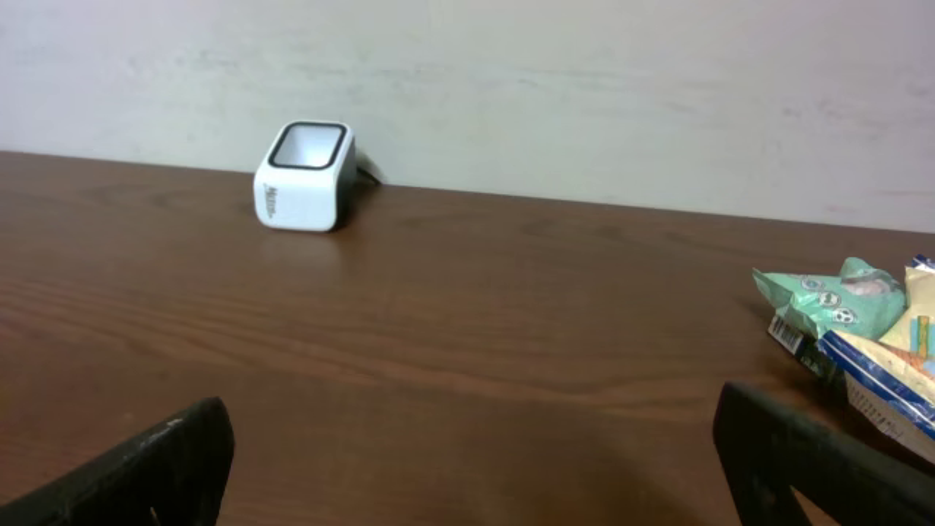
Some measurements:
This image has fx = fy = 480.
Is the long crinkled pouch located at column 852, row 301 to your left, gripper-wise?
no
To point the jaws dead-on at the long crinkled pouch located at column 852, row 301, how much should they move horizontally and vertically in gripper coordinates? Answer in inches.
11.1 inches right and 3.9 inches down.
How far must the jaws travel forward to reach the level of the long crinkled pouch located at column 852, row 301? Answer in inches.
9.0 inches forward.
